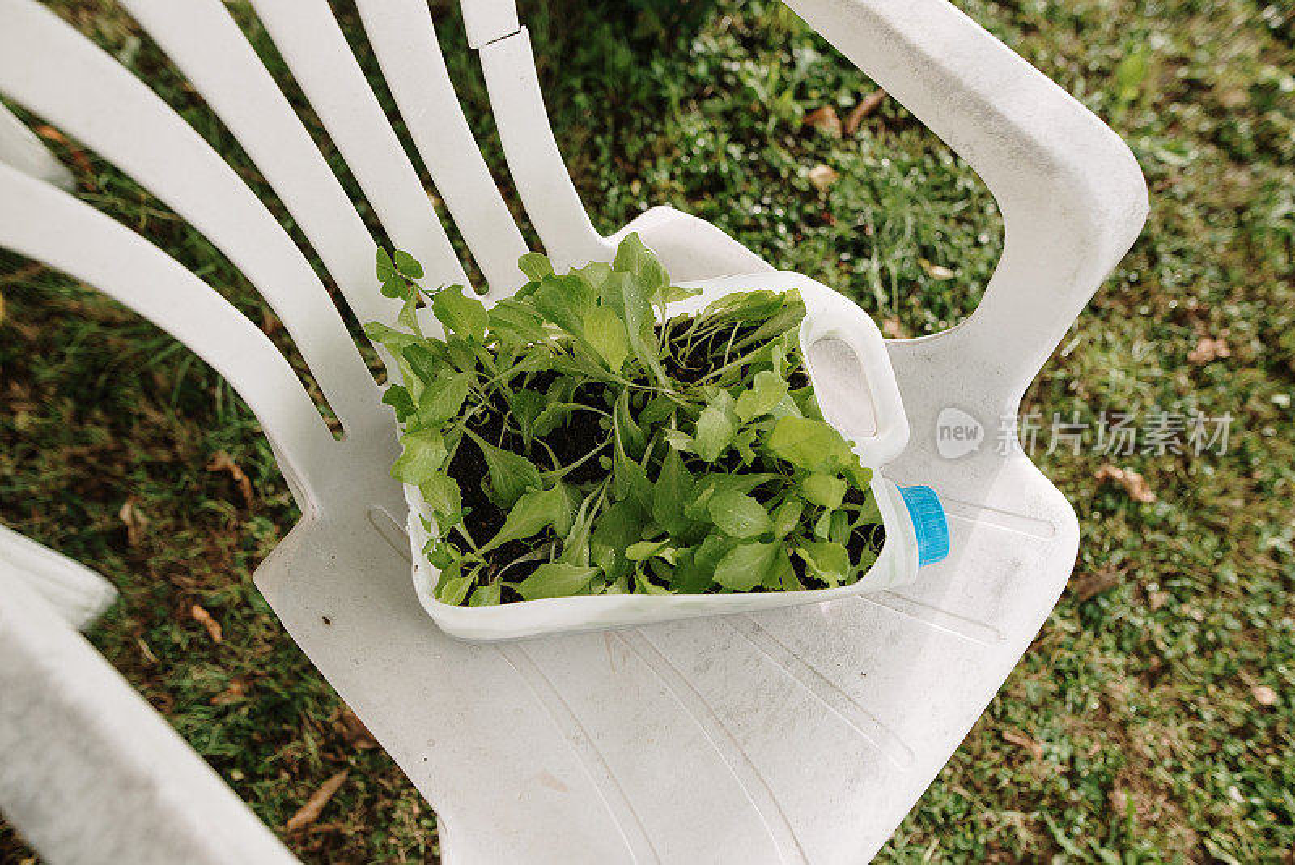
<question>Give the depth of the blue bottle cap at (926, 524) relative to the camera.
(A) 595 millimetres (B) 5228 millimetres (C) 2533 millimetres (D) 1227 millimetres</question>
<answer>(A)</answer>
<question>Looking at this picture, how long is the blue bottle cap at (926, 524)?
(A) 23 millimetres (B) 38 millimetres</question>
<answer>(B)</answer>
